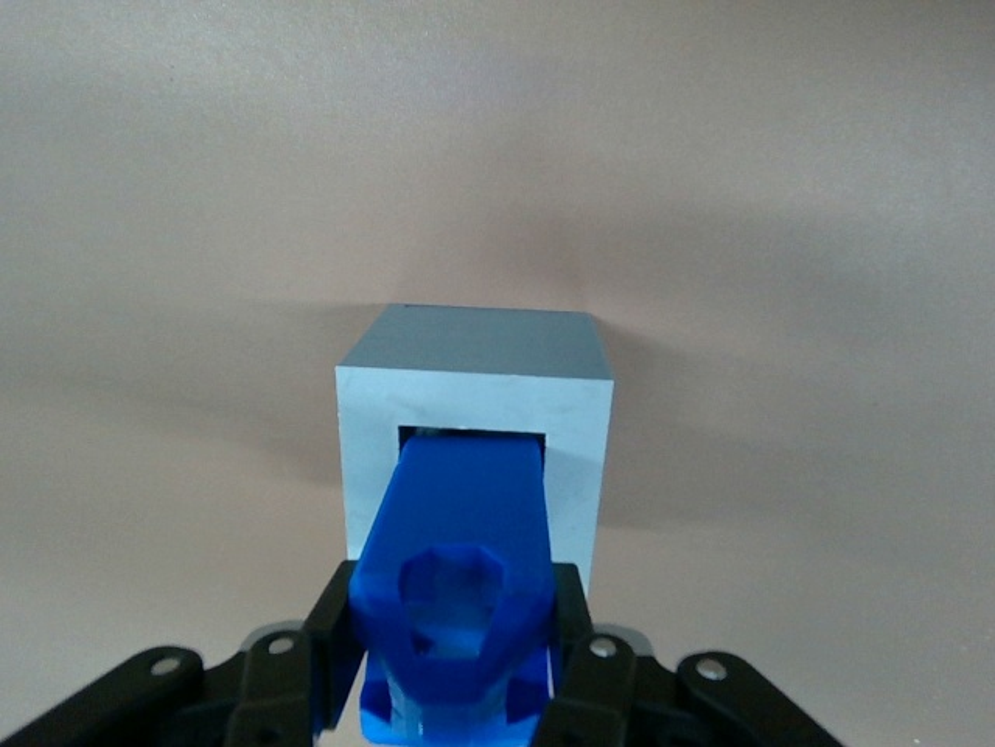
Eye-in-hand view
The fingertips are 13.2 centimeters off the table.
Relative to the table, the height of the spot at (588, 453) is 7.8 centimeters.
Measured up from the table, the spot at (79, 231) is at 0.0 centimeters.
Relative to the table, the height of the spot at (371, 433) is 7.9 centimeters.
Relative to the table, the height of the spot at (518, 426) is 7.8 centimeters.
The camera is 25.8 centimeters above the table.
